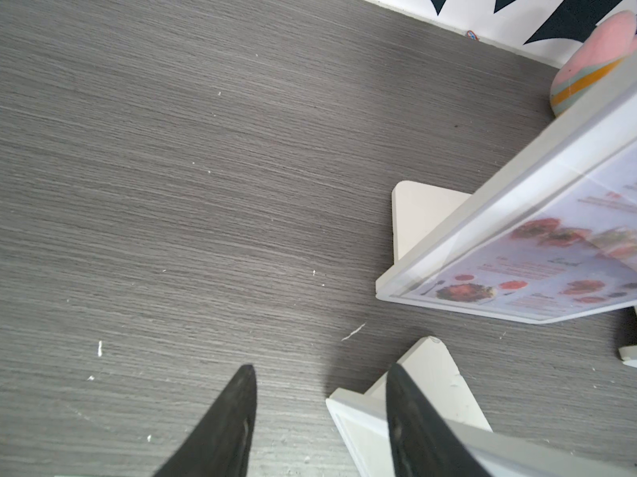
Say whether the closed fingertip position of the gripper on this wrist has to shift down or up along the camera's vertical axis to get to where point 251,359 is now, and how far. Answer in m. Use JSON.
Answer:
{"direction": "down", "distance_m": 0.038}

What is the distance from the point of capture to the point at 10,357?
17.7cm

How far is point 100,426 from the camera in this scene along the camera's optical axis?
17.9 cm

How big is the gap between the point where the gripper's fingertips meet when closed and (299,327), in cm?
11.9

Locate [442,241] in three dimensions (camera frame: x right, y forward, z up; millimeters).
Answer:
(63, 137, -1)

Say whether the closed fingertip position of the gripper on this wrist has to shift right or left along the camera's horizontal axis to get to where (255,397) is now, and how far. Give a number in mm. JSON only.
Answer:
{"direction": "left", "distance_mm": 22}

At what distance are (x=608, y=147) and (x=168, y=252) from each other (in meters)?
0.243

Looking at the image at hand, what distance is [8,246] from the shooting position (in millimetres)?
189

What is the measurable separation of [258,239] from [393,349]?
14.0 cm

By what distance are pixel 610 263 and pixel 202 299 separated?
25.5 centimetres

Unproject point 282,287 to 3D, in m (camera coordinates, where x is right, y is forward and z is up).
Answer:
(-0.029, 0.217, -0.037)

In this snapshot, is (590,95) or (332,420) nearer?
(590,95)

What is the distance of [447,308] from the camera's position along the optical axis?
22.9 centimetres

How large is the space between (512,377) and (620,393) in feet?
0.374

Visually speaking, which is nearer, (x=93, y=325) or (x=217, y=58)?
(x=93, y=325)

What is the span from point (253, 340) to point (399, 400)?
0.147 m

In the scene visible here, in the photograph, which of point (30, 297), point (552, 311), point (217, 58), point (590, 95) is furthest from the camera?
point (217, 58)

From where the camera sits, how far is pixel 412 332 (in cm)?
22.9

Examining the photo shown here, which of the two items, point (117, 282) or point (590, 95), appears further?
point (117, 282)

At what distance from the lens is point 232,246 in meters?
0.217

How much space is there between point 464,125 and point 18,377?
1.385 ft

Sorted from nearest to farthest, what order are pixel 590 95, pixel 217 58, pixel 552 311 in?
pixel 590 95 < pixel 552 311 < pixel 217 58

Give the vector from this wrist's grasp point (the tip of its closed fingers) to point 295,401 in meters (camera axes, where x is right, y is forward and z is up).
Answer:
(-0.016, 0.106, -0.067)

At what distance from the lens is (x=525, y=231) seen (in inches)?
4.77

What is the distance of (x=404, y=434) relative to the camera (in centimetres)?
7.9

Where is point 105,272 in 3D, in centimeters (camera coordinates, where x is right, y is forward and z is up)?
(-15.8, 19.7, -2.3)

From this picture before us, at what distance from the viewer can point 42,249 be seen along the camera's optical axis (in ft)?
0.632
